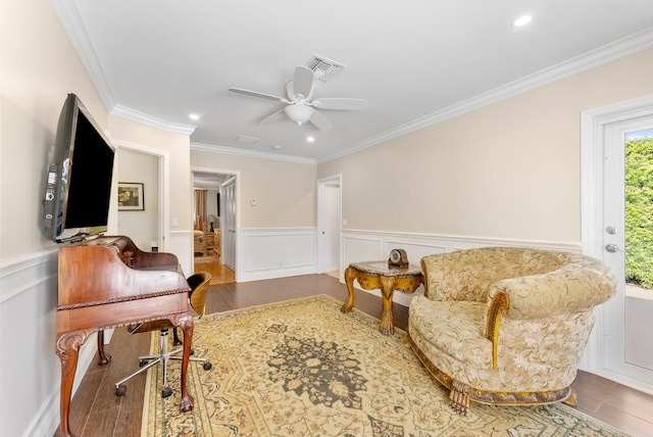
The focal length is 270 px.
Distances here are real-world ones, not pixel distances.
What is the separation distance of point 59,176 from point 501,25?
2.79 metres

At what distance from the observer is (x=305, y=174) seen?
585cm

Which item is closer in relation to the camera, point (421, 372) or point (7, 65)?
point (7, 65)

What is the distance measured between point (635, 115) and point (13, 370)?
4.06 m

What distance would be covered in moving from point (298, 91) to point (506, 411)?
8.97ft

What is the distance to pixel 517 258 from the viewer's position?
234cm

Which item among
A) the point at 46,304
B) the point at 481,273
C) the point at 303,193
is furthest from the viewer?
the point at 303,193

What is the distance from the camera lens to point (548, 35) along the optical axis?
1931 millimetres

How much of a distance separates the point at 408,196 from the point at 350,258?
5.66ft

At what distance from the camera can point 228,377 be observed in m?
2.08

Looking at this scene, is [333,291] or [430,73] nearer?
[430,73]

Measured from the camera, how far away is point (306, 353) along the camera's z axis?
241 cm

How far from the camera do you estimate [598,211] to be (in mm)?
2184

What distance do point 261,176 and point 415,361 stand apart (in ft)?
13.8

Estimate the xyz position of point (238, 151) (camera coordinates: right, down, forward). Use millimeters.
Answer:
(-1638, -1240, 5027)

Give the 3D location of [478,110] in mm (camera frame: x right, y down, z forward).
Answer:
(1659, -1179, 2967)

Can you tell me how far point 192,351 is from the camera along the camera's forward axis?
95.7 inches

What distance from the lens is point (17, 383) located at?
4.16 feet

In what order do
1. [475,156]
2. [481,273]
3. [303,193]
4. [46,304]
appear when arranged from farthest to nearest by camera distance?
[303,193], [475,156], [481,273], [46,304]

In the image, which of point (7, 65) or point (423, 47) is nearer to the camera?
point (7, 65)

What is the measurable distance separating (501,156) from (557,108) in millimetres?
565

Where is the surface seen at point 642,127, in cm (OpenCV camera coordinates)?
(236, -68, 202)

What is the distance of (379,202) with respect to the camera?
4.32 meters
